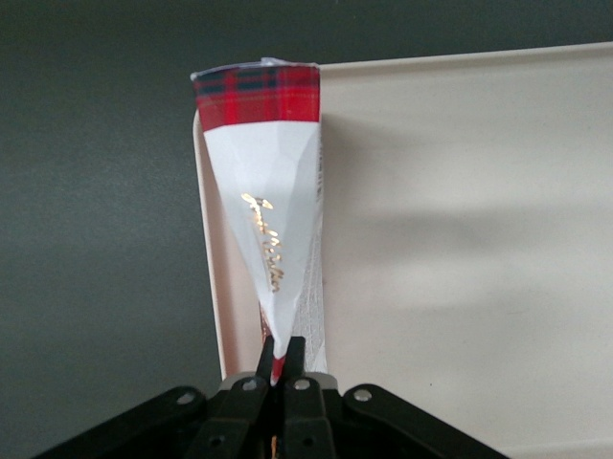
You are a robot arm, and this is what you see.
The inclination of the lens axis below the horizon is 84 degrees.
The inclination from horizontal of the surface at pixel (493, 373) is 0 degrees.
